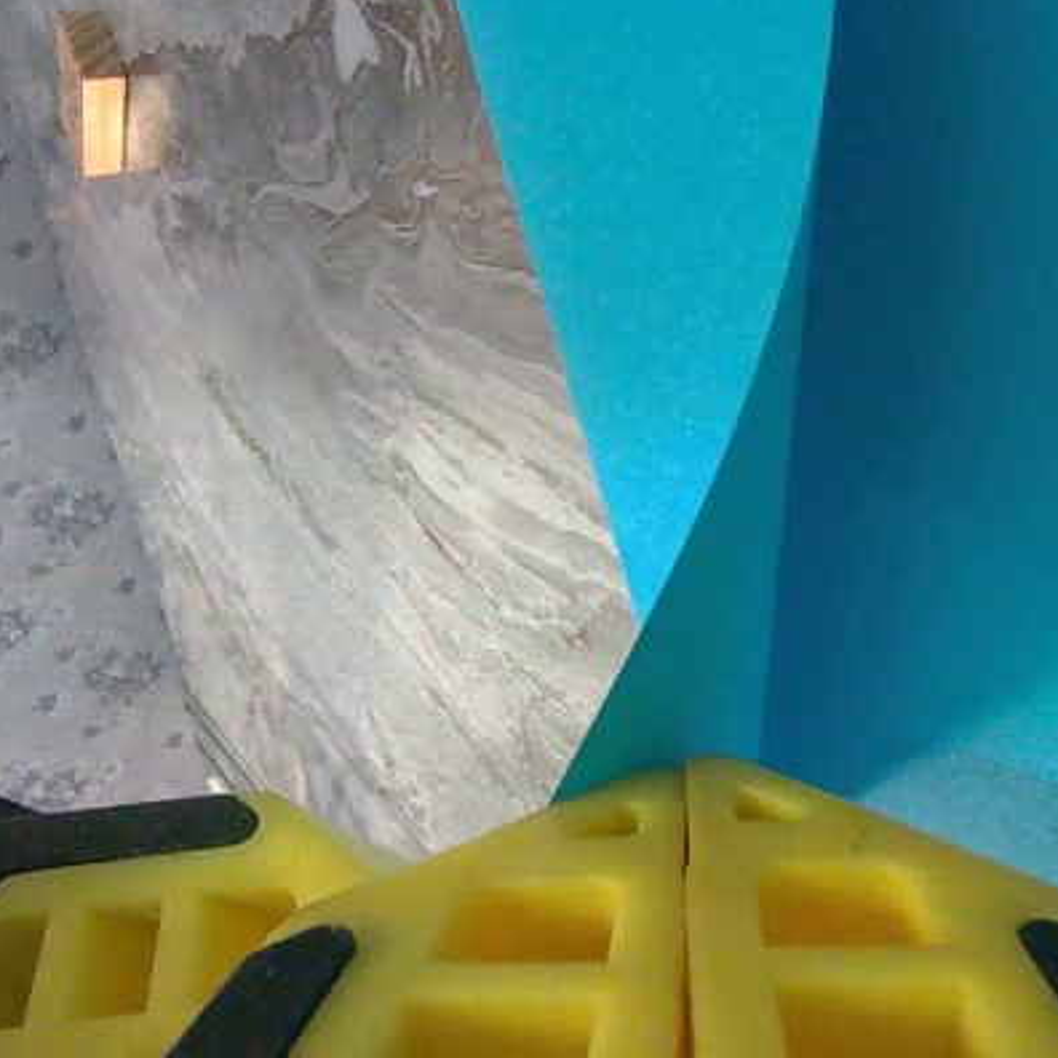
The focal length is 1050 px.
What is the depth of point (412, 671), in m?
0.29
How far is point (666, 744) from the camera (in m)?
0.09
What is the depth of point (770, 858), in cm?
7.2
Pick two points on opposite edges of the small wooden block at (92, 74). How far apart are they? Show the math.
True span ≈ 6.2 cm
Edge pixels: (88, 12), (100, 175)
Span in pixels = √((100 - 88)² + (175 - 12)²) = 163 px
